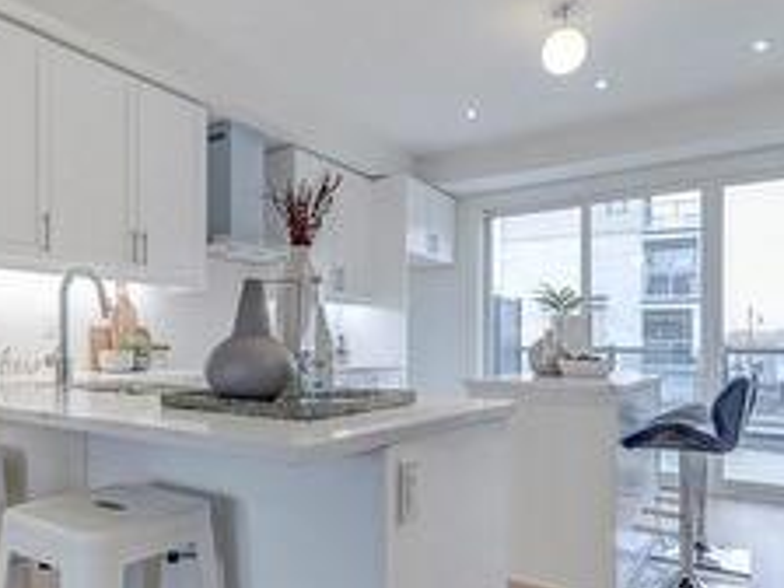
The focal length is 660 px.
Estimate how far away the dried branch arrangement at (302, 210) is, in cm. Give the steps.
Edges: (306, 179), (306, 249)
Actual size ≈ 16.0 cm
Size in the image = 249 - 179 = 70 px
Depth = focal length * actual size / size in the image = 660 * 16.0 / 70 = 150.9 cm
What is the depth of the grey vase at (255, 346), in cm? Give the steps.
Edges: (250, 276), (249, 400)
Actual size ≈ 26.2 cm
Size in the image = sqrt((250 - 249)^2 + (400 - 276)^2) = 124 px
Depth = focal length * actual size / size in the image = 660 * 26.2 / 124 = 139.5 cm
